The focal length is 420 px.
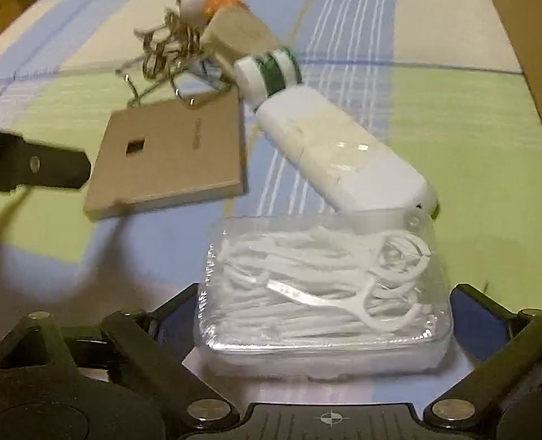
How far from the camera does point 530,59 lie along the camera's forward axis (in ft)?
0.692

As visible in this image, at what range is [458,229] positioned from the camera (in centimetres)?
17.3

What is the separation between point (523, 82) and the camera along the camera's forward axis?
22.6 cm

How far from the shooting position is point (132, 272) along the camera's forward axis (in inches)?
7.43

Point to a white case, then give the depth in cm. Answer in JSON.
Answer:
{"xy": [349, 155], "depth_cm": 19.0}

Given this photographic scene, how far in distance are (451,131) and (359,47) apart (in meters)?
0.103

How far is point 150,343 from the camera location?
0.083 m

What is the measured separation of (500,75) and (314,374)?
22.8 centimetres

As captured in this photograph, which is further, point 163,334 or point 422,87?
point 422,87

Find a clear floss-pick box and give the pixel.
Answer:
[324, 295]

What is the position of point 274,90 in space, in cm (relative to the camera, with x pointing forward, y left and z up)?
(23.3, -0.1, 7.4)

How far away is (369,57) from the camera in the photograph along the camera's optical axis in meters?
0.263

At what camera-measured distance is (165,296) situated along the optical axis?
0.179 meters

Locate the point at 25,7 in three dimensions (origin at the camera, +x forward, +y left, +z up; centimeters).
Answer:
(91.7, 71.7, 56.6)

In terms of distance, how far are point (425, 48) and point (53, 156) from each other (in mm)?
244

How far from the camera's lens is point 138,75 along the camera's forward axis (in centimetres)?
29.8

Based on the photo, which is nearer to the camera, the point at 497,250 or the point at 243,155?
the point at 497,250

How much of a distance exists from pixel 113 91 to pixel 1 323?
0.185 meters

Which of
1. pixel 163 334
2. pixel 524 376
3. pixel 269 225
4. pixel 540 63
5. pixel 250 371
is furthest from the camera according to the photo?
pixel 540 63
